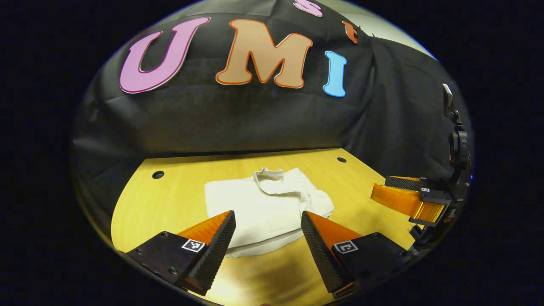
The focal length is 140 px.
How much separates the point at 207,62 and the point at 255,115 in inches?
10.03

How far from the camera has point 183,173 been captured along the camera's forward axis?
394 millimetres

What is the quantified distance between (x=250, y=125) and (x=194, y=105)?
20.4cm

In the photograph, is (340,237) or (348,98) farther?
(348,98)

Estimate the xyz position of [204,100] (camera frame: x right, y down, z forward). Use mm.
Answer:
(-198, -181, 338)

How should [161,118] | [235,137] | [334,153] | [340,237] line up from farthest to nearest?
[334,153] → [235,137] → [161,118] → [340,237]

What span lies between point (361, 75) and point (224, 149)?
30.91 inches

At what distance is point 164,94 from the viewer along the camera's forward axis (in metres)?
0.27

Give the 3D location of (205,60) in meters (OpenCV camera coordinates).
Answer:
(-0.179, -0.290, 0.252)

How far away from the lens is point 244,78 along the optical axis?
0.34 meters

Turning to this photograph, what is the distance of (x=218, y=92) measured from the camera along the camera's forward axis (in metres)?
0.34

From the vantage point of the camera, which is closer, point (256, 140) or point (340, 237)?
point (340, 237)

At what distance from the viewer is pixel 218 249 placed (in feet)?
0.25

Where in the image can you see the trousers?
(265, 210)

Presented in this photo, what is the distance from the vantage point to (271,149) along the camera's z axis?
59.2 cm

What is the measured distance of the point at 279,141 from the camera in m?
0.55

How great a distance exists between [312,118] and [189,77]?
0.48m

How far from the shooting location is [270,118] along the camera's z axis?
464mm
